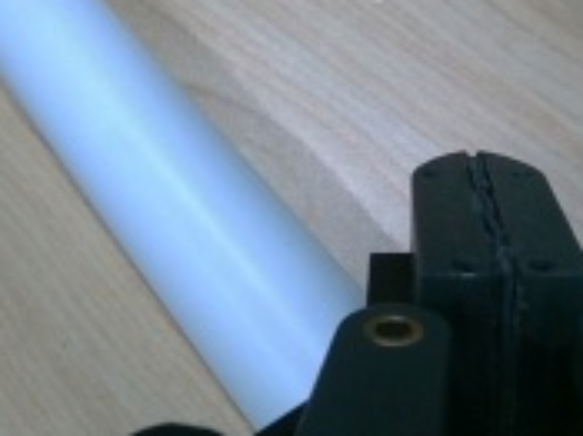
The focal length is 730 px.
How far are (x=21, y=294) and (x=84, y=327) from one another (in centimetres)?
1.5

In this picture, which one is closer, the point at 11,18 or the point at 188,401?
the point at 188,401

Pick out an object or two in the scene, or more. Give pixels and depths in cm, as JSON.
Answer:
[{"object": "handle", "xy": [121, 151], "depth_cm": 12.9}]

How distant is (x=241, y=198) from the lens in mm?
105

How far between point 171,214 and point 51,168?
6.0cm

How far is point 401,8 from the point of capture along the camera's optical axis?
0.148 metres

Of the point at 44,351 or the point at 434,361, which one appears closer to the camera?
the point at 434,361

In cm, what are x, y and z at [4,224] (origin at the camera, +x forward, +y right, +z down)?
(15.1, -5.4, 0.1)

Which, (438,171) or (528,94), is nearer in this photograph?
(438,171)

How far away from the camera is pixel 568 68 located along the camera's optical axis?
0.133 metres

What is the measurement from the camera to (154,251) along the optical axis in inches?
4.44

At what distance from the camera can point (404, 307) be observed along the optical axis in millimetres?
75

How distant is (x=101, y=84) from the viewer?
13.8 centimetres

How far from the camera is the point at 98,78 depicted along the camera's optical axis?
0.140 metres

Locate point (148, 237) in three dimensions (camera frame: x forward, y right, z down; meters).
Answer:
(0.119, -0.022, 0.003)

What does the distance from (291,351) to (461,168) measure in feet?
0.114

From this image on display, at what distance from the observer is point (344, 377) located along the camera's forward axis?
0.215 ft
